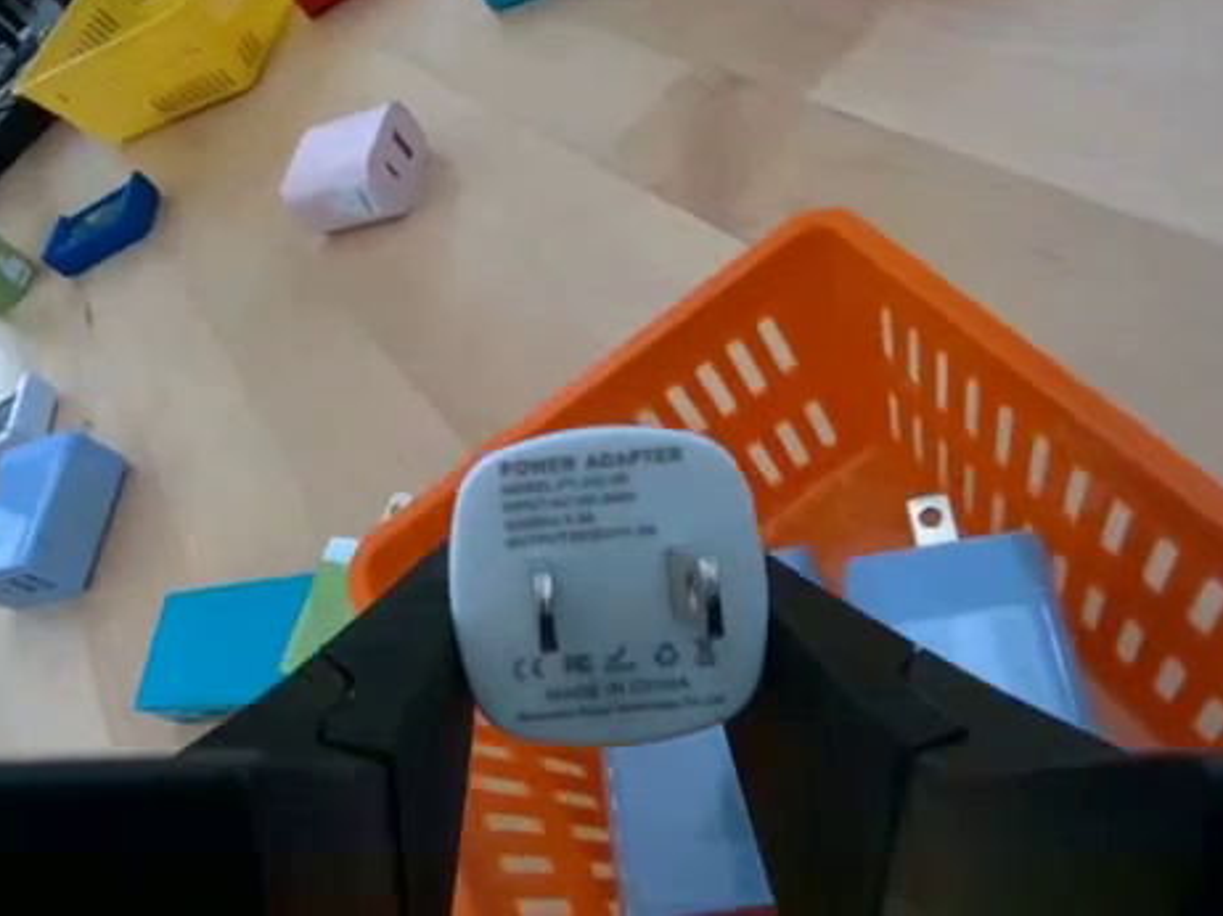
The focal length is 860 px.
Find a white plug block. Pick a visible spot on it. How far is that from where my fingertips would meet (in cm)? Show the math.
Where the fingertips would meet: at (604, 580), depth ≈ 10.9 cm
White plug block: at (361, 152), depth ≈ 31.2 cm
Forward = object depth − fingertip depth = 31.2 − 10.9 = 20.3 cm
Right of the fingertips ≈ -6.9 cm
Down from the fingertips ≈ -12.1 cm
Total distance = √(forward² + right² + down²) = √(20.3² + (-6.9)² + (-12.1)²) = 24.6 cm
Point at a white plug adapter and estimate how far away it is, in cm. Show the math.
Position in the image: (604, 549)
Edge pixels: (451, 585), (766, 585)
Size in pixels = 766 − 451 = 315 px
Real size ≈ 3.0 cm
Depth = focal length × real size ÷ size in pixels = 860 × 3.0 ÷ 315 = 8.2 cm
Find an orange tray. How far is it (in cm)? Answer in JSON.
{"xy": [874, 395], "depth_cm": 17.0}
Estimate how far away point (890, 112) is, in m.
0.232
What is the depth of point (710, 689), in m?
0.081
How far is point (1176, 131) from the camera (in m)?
0.188
